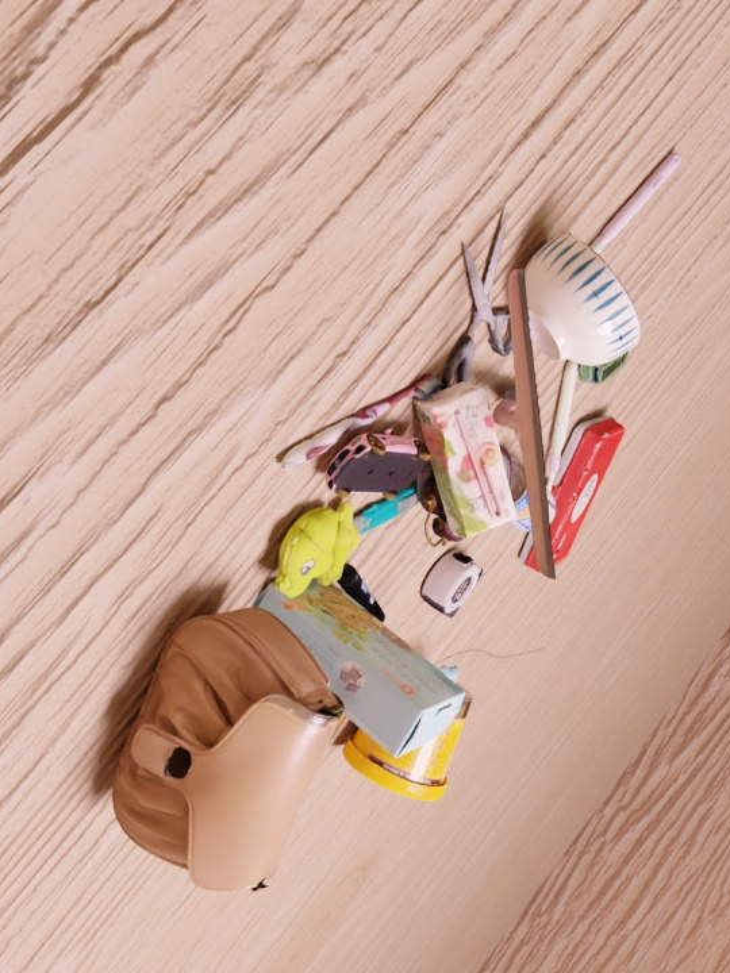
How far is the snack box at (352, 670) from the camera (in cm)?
100.7
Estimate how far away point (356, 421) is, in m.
0.964
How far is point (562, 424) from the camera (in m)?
1.317
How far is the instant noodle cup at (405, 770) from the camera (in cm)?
133.2
